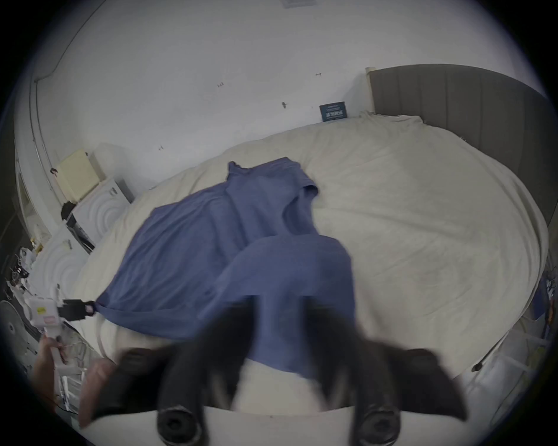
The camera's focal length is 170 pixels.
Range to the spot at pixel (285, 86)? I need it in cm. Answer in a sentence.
From the lens, the spot at pixel (285, 86) is about 83.0 cm away.
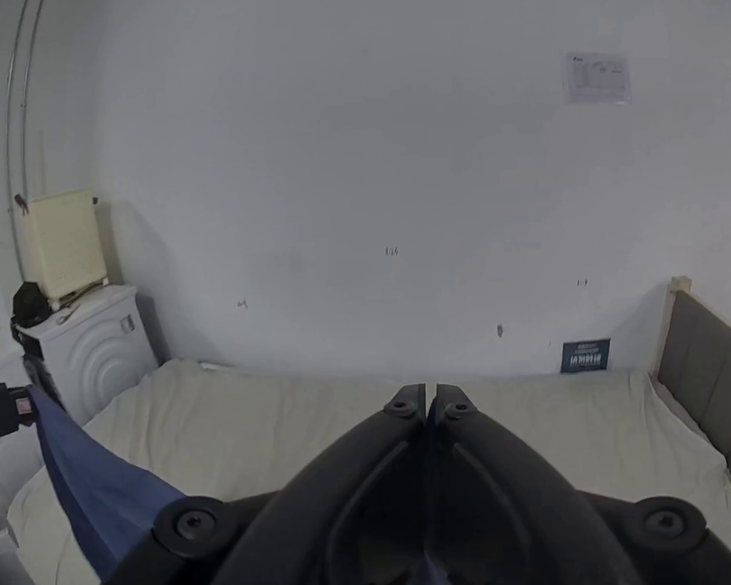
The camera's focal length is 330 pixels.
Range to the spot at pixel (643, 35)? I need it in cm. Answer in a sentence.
From the lens, the spot at pixel (643, 35) is about 55.0 cm away.
